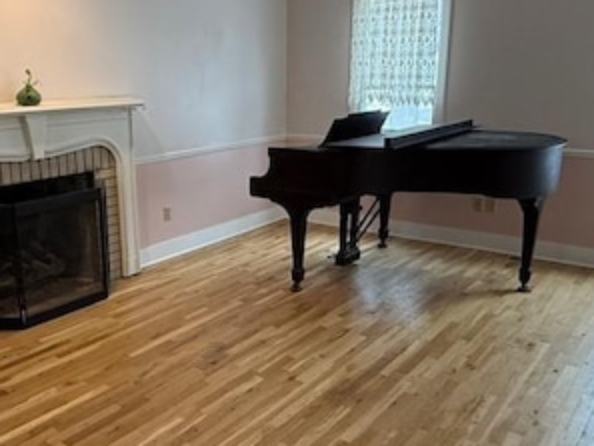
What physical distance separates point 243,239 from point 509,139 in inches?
91.8

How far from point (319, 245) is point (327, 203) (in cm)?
136

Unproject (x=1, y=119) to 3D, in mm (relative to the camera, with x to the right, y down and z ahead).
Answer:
(-1693, -595, 3151)

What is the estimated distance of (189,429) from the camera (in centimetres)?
244

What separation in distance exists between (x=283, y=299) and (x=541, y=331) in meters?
1.49

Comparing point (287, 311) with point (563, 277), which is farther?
point (563, 277)

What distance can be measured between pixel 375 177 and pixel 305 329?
40.7 inches

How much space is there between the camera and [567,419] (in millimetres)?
2716

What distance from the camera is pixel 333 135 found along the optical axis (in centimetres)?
402

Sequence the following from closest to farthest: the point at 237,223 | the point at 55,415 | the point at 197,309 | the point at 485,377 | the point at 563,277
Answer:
1. the point at 55,415
2. the point at 485,377
3. the point at 197,309
4. the point at 563,277
5. the point at 237,223

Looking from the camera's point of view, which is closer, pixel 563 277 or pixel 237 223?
pixel 563 277

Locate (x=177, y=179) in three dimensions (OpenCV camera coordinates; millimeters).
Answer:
(-1010, -361, 4769)

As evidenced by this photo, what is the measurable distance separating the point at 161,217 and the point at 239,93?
1.41 meters

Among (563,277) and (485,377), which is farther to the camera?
(563,277)

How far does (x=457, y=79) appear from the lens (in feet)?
16.5

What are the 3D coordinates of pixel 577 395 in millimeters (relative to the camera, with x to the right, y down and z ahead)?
(1240, 786, 2918)

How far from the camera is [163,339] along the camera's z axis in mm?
3271

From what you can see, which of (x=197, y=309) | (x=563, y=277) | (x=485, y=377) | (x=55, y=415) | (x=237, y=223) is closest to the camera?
(x=55, y=415)

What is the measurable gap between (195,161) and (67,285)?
1637mm

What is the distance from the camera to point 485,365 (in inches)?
124

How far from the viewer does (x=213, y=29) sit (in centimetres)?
488

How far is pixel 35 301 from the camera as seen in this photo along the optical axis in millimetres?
3500

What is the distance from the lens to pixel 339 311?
3.74 meters
